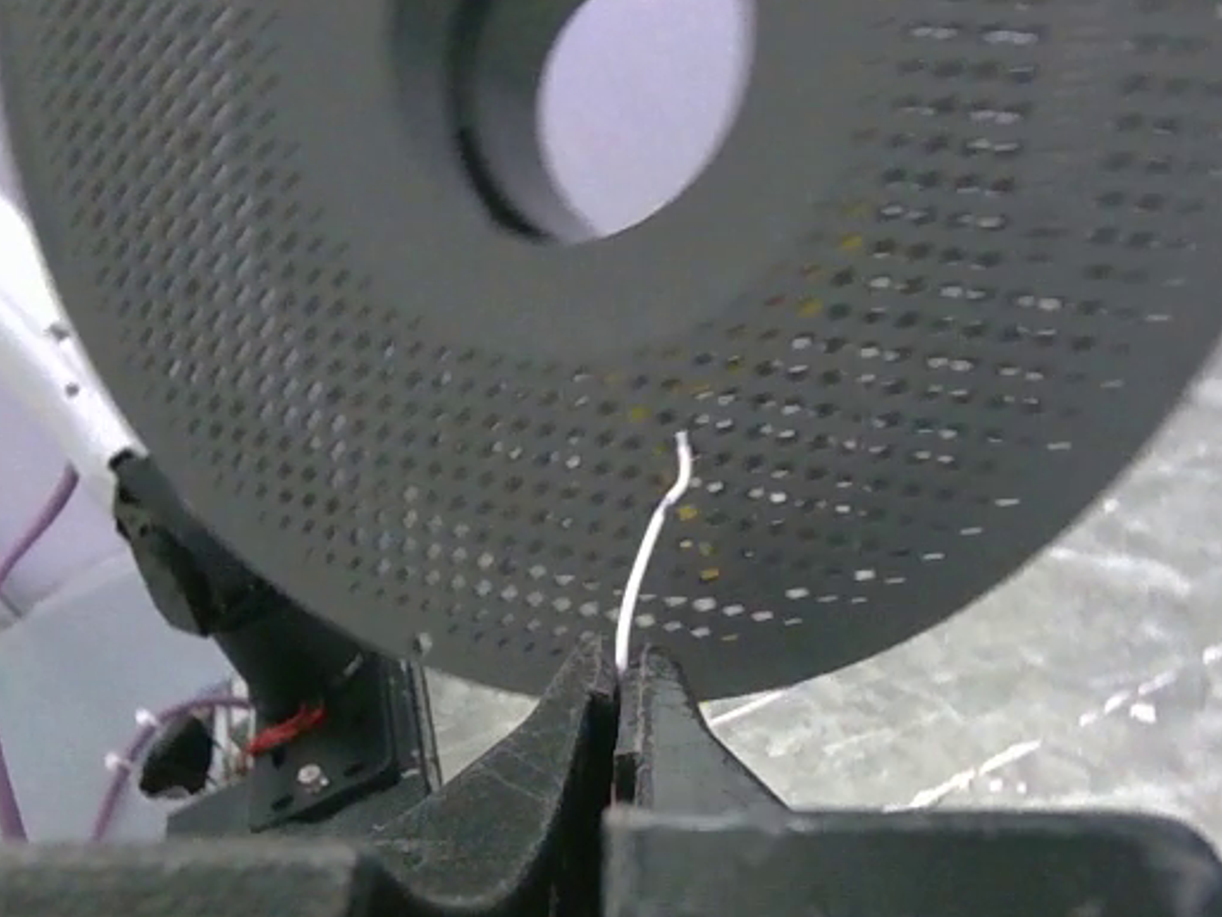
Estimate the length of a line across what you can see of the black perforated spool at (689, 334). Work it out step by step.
True span: about 17.9 cm
Endpoints: (82, 334), (1218, 334)
Span in pixels = 1218 - 82 = 1136 px
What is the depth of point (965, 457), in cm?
14.6
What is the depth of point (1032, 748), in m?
0.372
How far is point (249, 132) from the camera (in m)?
0.162
